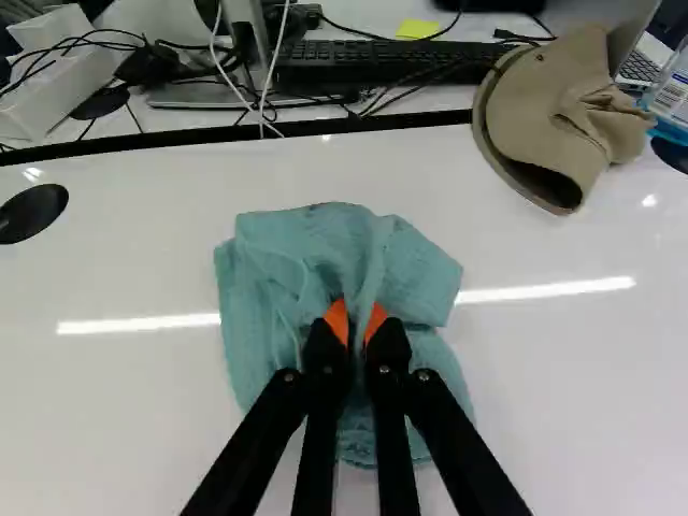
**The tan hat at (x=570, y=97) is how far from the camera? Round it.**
0.33m

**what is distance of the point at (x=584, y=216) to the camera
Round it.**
0.27m

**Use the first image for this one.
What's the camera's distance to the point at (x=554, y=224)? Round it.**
0.27m

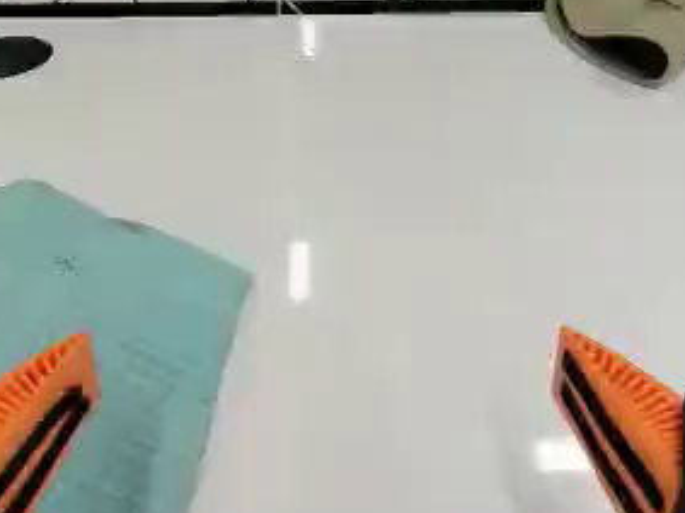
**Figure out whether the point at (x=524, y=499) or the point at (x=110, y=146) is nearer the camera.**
the point at (x=524, y=499)

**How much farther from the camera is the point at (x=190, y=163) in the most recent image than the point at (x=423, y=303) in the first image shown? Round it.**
0.22m

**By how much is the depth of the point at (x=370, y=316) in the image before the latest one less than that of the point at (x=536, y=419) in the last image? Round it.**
0.12m

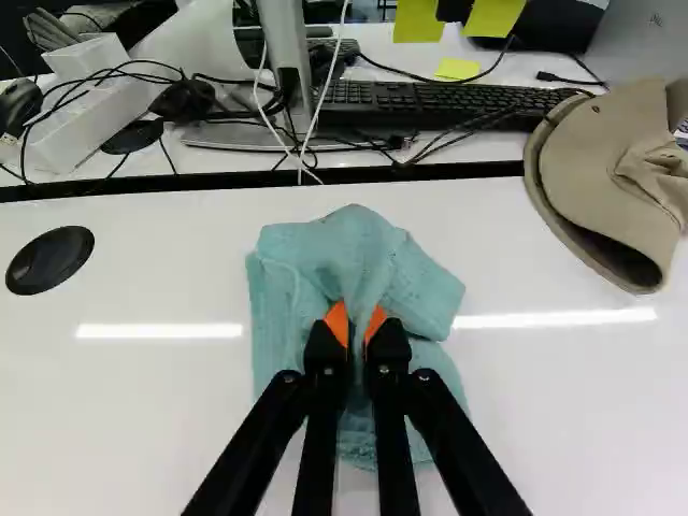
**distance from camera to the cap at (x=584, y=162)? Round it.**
0.32m

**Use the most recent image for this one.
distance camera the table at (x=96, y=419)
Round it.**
0.18m

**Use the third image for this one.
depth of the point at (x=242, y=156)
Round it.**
0.35m

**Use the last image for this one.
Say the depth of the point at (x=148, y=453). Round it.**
0.17m

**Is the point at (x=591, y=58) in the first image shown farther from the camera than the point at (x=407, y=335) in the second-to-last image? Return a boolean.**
true

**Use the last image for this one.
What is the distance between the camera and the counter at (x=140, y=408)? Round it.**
0.18m

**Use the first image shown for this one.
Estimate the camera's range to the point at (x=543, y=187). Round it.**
0.29m

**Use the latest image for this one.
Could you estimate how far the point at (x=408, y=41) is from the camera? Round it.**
0.38m

